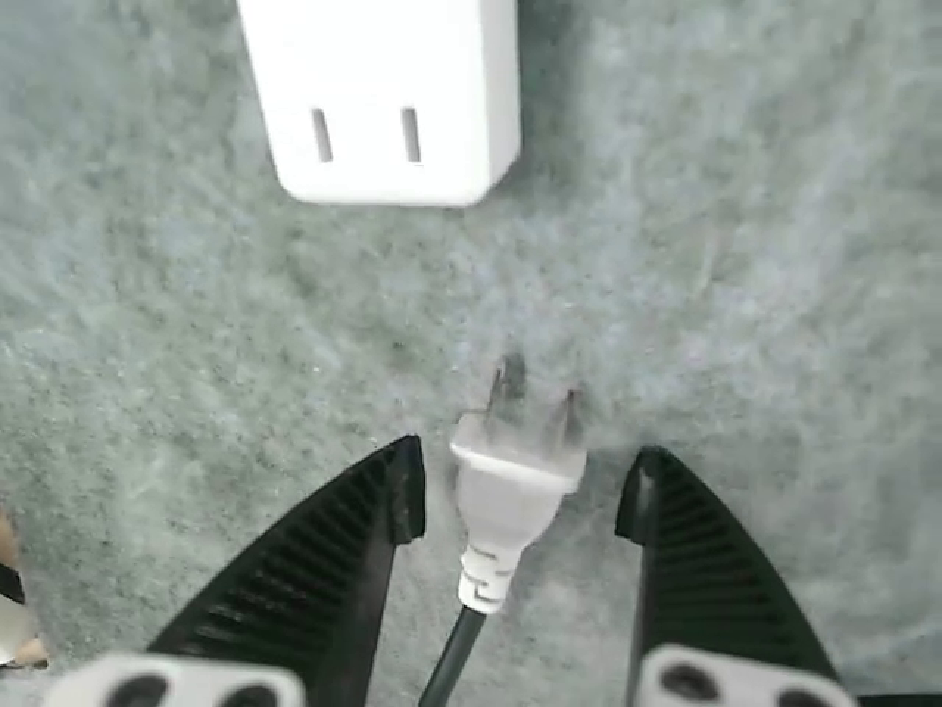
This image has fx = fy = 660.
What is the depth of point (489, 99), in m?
0.08
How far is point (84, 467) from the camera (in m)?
0.17
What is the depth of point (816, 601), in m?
0.13
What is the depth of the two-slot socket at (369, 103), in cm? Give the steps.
Real size: about 3.4 cm
Edges: (261, 103), (520, 103)
Size in pixels = 520 - 261 = 259 px
Distance from the camera = focal length * real size / size in pixels = 660 * 3.4 / 259 = 8.7 cm
